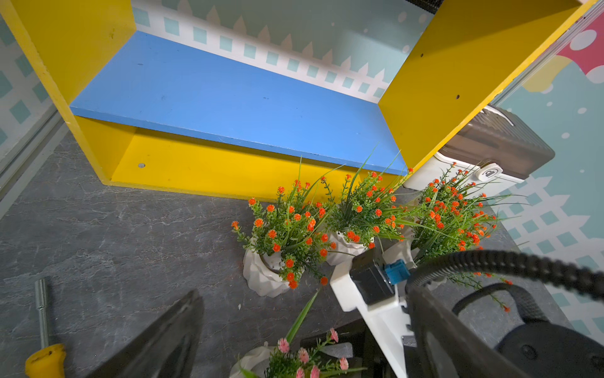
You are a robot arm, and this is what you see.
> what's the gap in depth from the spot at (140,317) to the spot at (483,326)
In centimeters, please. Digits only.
16.5
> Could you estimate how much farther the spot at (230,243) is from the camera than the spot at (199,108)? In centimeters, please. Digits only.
4.8
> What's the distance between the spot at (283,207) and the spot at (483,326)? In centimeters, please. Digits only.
48.8
